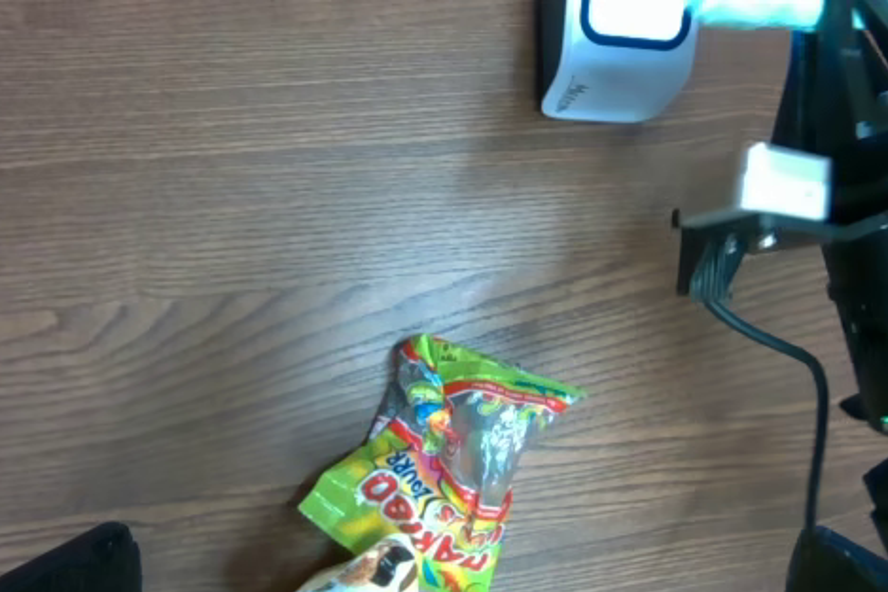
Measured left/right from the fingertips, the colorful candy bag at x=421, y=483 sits 21 mm left.
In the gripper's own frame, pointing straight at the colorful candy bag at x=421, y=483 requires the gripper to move down.
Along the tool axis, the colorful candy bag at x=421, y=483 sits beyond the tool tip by 222 mm.
